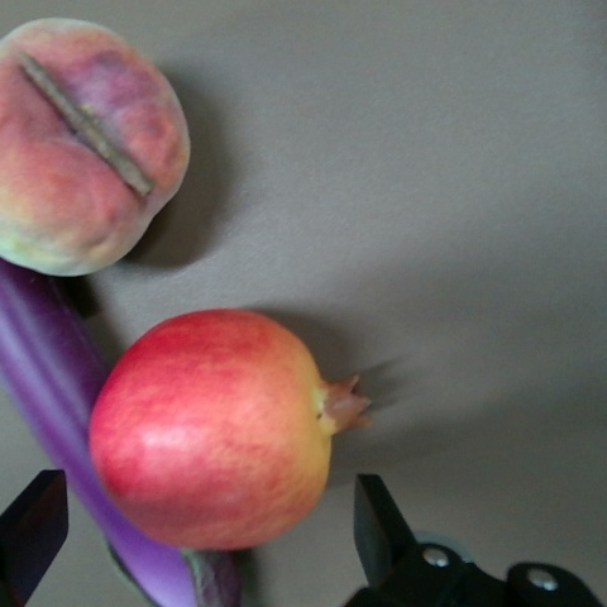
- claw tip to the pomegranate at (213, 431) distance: 4.3cm
